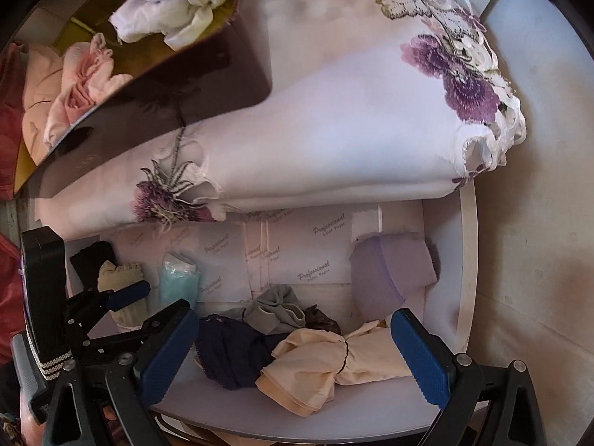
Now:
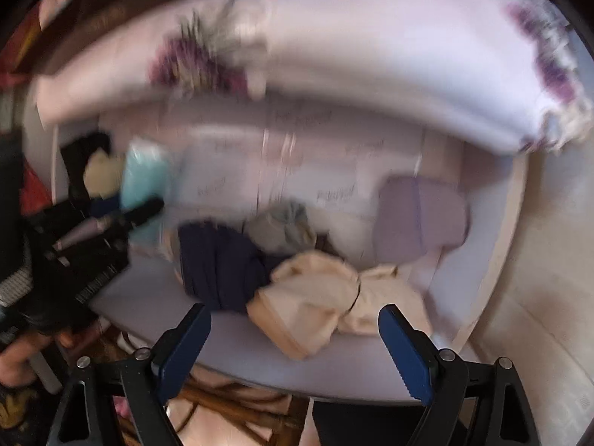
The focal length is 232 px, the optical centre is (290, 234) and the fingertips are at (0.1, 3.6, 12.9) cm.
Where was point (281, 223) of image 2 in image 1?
[271, 307]
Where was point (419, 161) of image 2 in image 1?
[381, 219]
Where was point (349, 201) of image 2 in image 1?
[328, 272]
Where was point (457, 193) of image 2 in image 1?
[417, 240]
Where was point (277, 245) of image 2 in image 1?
[272, 326]
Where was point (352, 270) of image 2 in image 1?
[338, 335]
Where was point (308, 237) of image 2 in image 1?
[297, 314]
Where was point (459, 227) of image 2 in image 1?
[428, 268]
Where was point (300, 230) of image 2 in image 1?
[288, 310]
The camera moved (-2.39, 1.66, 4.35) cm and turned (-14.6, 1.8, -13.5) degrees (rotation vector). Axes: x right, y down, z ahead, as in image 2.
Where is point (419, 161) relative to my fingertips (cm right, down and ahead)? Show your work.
In image 1: (381, 219)
Lens distortion: too large to triangulate
Depth ≈ 19.8 cm
Right of the camera ≈ 12.9 cm
Down from the camera ≈ -7.3 cm
From the fingertips = (right, down, depth) - fingertips = (12.9, -7.3, 19.8) - (0.1, 3.6, 12.9) = (12.8, -10.9, 6.9) cm
Would the fingertips close on that exact spot? no
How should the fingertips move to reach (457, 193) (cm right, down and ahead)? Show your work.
In image 1: (417, 240)
Lens distortion: too large to triangulate
Depth ≈ 17.7 cm
Right of the camera ≈ 15.9 cm
Down from the camera ≈ -3.9 cm
From the fingertips = (right, down, depth) - fingertips = (15.9, -3.9, 17.7) - (0.1, 3.6, 12.9) = (15.8, -7.5, 4.8) cm
Would the fingertips close on that exact spot? no
